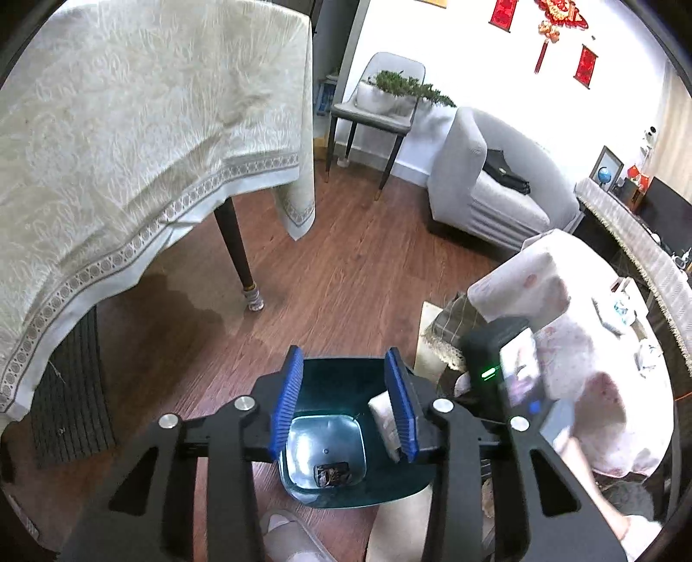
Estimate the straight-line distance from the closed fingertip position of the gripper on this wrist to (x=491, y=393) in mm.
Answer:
95

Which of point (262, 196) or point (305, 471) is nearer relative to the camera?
point (305, 471)

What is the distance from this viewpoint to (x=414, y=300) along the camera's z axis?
3.000ft

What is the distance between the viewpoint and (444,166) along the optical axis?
110.0cm

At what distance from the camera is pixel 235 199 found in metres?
1.105

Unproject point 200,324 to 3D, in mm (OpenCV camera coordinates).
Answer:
(-407, 106, 668)

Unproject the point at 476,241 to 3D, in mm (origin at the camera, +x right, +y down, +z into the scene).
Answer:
(726, -246, 1318)

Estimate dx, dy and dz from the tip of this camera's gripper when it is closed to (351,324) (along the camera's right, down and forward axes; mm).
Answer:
(23, 77, 660)

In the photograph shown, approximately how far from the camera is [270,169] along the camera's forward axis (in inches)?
14.22

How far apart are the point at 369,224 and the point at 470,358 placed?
3.542ft

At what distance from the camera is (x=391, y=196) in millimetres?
1433

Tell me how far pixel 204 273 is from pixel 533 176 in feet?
5.465

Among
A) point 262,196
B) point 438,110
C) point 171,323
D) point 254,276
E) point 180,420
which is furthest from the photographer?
point 438,110

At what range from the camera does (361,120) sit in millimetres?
1100

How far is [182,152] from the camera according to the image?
0.211 metres

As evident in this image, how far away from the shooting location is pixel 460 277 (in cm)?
106.7

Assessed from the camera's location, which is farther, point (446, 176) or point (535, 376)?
point (446, 176)

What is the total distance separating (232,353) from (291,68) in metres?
0.643

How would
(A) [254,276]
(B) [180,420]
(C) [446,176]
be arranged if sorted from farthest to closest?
1. (C) [446,176]
2. (A) [254,276]
3. (B) [180,420]

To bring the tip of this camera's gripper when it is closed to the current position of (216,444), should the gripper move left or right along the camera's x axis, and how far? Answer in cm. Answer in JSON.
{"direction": "left", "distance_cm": 3.5}

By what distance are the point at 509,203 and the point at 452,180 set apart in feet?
0.943

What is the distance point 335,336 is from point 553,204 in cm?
123.1

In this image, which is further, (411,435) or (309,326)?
(309,326)

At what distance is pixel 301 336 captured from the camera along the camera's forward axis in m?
0.725

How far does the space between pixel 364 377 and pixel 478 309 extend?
23.9cm

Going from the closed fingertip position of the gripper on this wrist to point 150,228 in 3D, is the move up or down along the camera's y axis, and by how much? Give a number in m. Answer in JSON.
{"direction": "up", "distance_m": 0.093}

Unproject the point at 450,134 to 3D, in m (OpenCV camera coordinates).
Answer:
(0.526, -0.749, 1.080)
